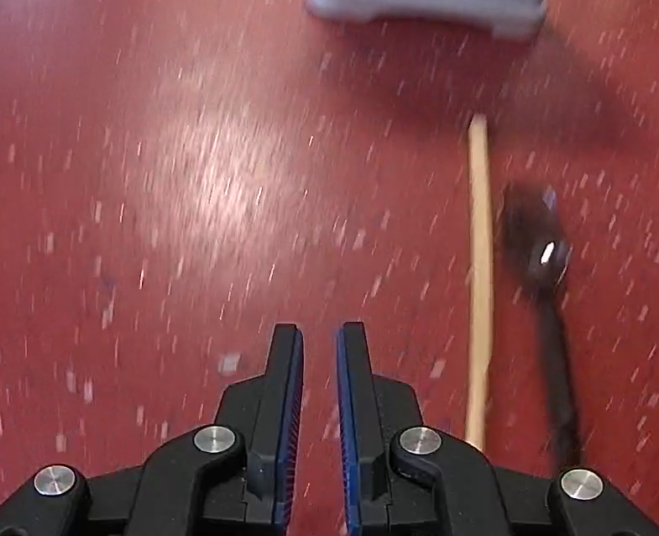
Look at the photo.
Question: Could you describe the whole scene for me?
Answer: A black two-fingered gripper points across a red surface covered in pale flecks. To the right, a thin tan stick lies beside a blurry dark utensil, and the edge of a grey object shows at the top. A bright patch of light reflects off the surface on the left.

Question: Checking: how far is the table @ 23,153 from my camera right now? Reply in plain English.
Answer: From the lens, the table @ 23,153 is about 200 millimeters away.

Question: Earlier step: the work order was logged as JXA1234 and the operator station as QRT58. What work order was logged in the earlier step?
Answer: The work order was logged as JXA1234.

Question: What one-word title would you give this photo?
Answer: Gripper

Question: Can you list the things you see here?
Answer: I see a black gripper, a thin light-coloured stick, a dark spoon-like utensil and part of a grey object on a red speckled surface.

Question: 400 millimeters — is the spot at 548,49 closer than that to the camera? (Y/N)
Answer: Y

